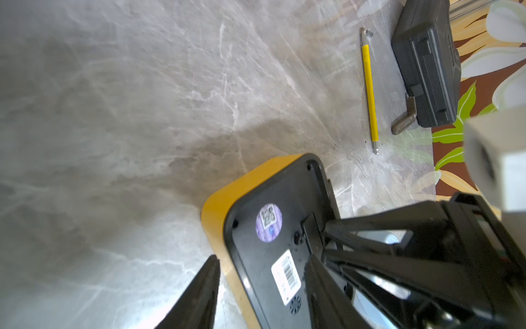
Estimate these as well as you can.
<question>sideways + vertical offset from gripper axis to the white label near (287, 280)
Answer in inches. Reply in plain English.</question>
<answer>In the gripper's own frame, pointing the fingers straight at the white label near (287, 280) calls for a shift of 0.7 inches to the right and 1.6 inches down.</answer>
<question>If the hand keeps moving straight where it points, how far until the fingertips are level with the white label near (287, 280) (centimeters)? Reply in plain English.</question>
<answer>Along where the gripper points, the separation between its tips and the white label near (287, 280) is 1.9 centimeters.</answer>
